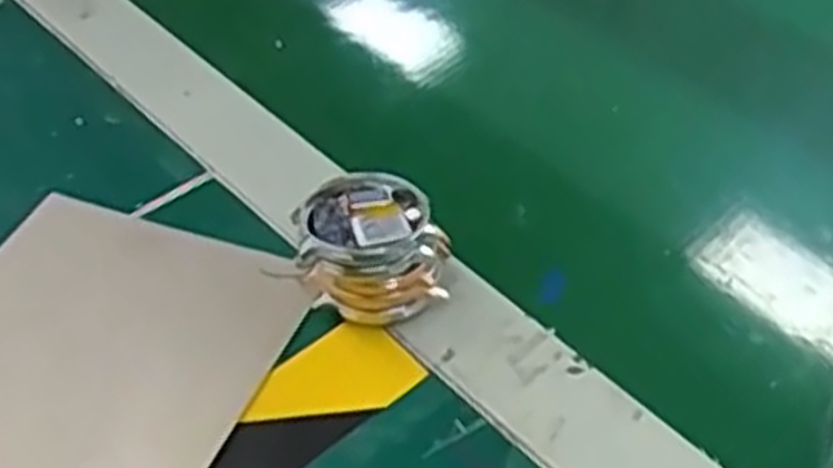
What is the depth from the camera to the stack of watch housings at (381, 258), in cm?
38.9
